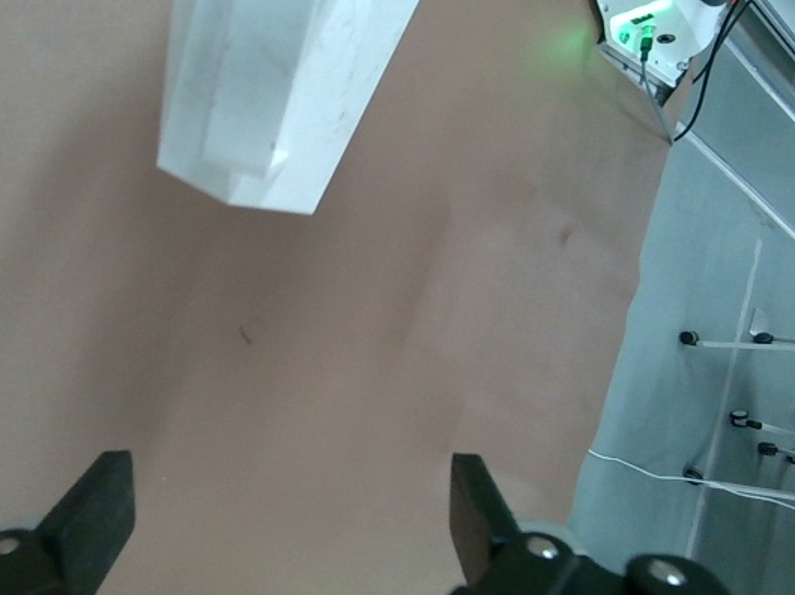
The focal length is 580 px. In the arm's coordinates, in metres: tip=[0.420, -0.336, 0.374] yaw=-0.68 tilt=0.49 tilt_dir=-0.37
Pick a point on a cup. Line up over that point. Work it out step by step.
Cup: at (295, 50)
Going straight down, the gripper lands at: (119, 370)
Gap right in the picture ~ 0.011 m
Gap up in the picture ~ 0.136 m
Picture right, in the arm's axes = (cos(yaw), sin(yaw)) = (cos(-0.68), sin(-0.68)) = (0.778, -0.629)
Picture up, in the arm's axes = (-sin(yaw), cos(yaw)) = (0.629, 0.778)
Move = gap right * picture right + gap up * picture up = 0.011 * (0.778, -0.629) + 0.136 * (0.629, 0.778) = (0.094, 0.099) m
Goal = tip + move = (0.420, -0.336) + (0.094, 0.099) = (0.514, -0.237) m
Distance to move = sqrt(0.094**2 + 0.099**2) = 0.137 m
Lined up already (within 0.02 m)? 0.137 >= 0.02, so no
